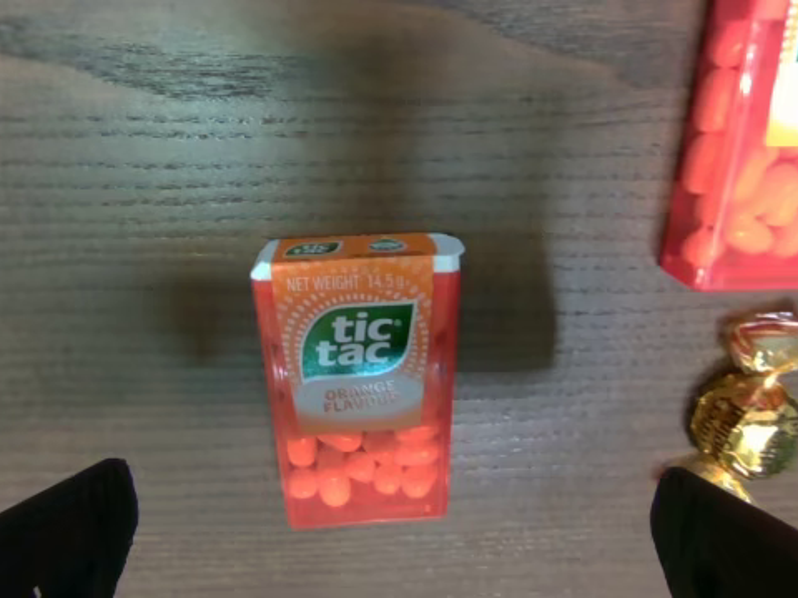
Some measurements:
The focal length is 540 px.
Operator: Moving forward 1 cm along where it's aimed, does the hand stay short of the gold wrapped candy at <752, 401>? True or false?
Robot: true
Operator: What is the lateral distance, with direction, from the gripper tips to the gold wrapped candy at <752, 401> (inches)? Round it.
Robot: 3 in to the right
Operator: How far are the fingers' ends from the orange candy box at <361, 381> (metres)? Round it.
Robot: 0.02 m
